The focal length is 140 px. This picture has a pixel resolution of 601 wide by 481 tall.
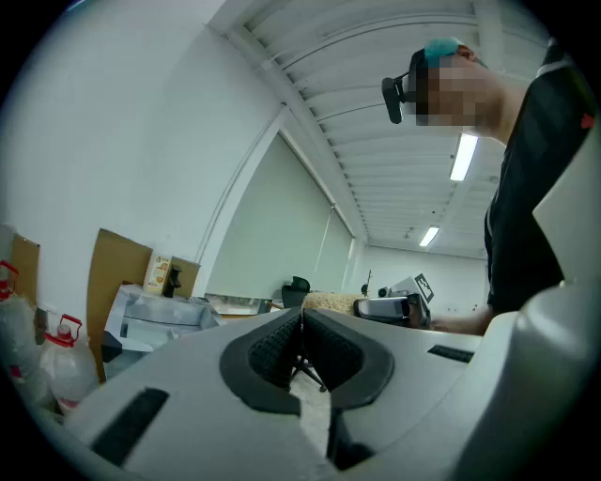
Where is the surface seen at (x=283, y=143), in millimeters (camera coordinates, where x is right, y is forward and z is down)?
(-223, 1602, -1221)

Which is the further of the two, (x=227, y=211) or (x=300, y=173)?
(x=300, y=173)

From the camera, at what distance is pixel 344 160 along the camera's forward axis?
6.998 ft

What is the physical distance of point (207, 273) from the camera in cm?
81.2

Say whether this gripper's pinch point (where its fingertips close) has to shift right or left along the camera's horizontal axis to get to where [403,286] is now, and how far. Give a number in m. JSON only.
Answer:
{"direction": "right", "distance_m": 0.186}

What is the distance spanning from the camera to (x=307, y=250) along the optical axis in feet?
7.059

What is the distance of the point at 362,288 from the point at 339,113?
356.9 cm

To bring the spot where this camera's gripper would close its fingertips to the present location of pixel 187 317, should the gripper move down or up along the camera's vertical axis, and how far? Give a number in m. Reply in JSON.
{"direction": "down", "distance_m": 0.366}

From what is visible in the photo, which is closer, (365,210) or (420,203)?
(420,203)

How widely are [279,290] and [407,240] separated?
4.088 meters

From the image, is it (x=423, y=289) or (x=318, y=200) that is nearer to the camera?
(x=423, y=289)

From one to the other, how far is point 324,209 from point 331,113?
1546 millimetres

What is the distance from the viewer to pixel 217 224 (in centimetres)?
86.7

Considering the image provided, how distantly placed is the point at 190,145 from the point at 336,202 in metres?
2.599

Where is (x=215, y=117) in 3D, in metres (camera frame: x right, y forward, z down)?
(-0.626, 0.756, -0.891)

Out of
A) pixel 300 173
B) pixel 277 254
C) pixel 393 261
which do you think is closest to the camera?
pixel 277 254

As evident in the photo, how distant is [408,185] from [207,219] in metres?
2.920

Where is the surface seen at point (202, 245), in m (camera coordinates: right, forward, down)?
(-0.636, 0.808, 0.046)

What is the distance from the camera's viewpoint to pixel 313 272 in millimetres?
2323

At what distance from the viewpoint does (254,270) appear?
1.370 metres

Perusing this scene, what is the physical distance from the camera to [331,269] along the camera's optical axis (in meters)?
2.955

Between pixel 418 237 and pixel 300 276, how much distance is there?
3.549 m

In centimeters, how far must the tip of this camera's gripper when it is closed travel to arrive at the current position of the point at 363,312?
10.7

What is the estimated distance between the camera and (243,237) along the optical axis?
126.0cm

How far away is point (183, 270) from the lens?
26.95 inches

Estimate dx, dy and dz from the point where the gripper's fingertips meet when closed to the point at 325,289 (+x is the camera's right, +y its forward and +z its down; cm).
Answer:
(49.8, 264.7, 99.4)

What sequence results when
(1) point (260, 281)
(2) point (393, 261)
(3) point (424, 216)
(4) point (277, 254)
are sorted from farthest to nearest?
(2) point (393, 261) → (3) point (424, 216) → (4) point (277, 254) → (1) point (260, 281)
